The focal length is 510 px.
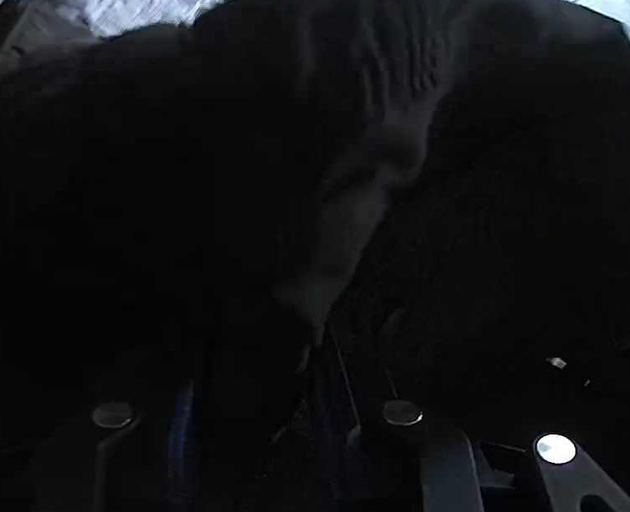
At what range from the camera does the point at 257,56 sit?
0.293 feet

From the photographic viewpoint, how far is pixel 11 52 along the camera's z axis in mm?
150

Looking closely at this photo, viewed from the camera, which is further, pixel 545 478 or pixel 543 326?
pixel 543 326

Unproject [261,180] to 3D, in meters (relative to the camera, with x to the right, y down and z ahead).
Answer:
(-0.010, -0.013, 0.090)

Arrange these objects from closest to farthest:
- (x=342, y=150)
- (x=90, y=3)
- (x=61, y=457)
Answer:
(x=61, y=457)
(x=342, y=150)
(x=90, y=3)

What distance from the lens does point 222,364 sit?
95 mm

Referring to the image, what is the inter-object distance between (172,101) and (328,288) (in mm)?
48

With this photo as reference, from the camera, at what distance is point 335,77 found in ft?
0.284

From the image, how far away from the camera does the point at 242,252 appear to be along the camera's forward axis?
9.2cm

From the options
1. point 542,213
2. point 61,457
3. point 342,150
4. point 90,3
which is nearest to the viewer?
point 61,457

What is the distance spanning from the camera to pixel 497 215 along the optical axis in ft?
0.445

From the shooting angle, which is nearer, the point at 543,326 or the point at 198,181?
the point at 198,181

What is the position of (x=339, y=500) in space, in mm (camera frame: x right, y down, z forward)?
(4, 35, 67)

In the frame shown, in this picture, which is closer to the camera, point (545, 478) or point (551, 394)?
point (545, 478)

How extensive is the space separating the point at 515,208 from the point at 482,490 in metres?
0.087

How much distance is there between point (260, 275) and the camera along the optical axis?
9.1 cm

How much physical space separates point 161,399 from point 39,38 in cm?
15.5

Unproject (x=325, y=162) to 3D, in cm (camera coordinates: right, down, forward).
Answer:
(0.2, -1.6, 8.7)

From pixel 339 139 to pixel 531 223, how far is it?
3.01 inches

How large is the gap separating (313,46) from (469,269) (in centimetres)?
8.0

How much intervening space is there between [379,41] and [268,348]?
2.39 inches

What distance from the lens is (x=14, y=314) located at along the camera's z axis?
0.440 feet

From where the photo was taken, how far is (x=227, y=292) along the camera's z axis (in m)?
0.094
